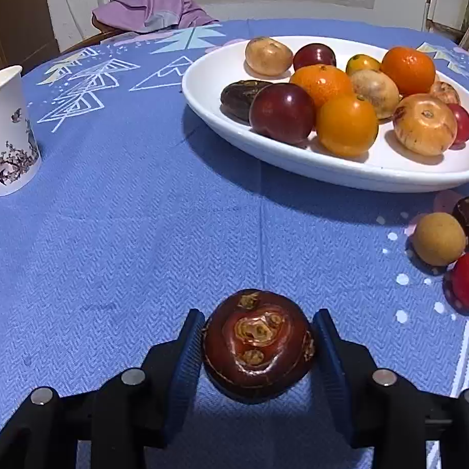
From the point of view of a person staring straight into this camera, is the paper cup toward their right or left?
right
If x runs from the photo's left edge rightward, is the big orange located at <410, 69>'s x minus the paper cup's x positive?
yes
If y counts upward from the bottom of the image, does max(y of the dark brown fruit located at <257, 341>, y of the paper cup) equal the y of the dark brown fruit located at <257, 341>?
no
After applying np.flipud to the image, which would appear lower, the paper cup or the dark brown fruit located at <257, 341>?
the paper cup
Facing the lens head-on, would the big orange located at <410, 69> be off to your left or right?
left
